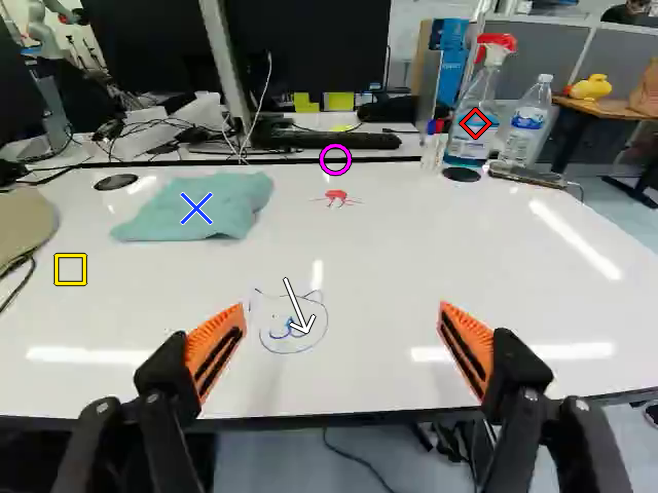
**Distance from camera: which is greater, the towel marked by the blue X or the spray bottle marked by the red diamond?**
the spray bottle

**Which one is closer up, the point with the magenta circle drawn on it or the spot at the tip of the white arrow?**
the spot at the tip of the white arrow

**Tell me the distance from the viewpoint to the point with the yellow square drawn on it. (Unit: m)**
about 0.346 m

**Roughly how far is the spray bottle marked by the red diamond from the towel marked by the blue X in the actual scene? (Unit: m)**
about 0.635 m

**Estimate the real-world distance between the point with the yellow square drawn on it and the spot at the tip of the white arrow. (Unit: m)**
about 0.367 m

